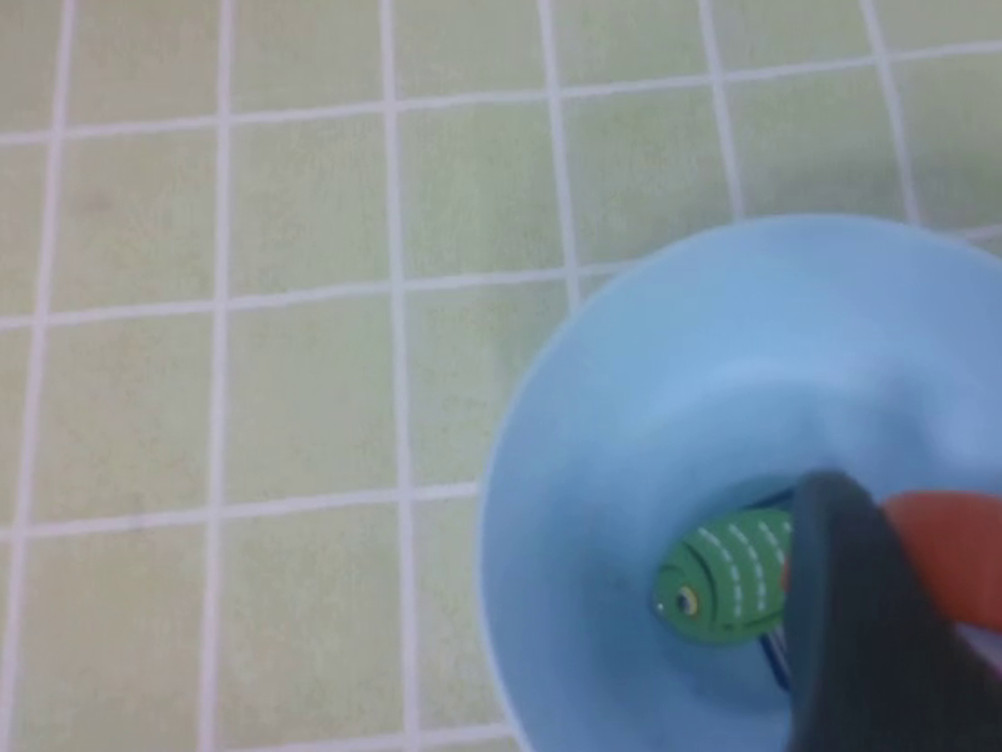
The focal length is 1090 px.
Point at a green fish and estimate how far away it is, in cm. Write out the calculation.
Pixel: (728, 573)
Opposite edges: (714, 644), (726, 515)
Span in the image = √((726 - 714)² + (644 - 515)²) = 130 px
Real span ≈ 2.4 cm
Distance from the camera = focal length · real span / span in the image = 1090 · 2.4 / 130 = 20.1 cm
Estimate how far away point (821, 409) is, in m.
0.229
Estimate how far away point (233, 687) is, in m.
0.217
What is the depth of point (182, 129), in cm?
26.7
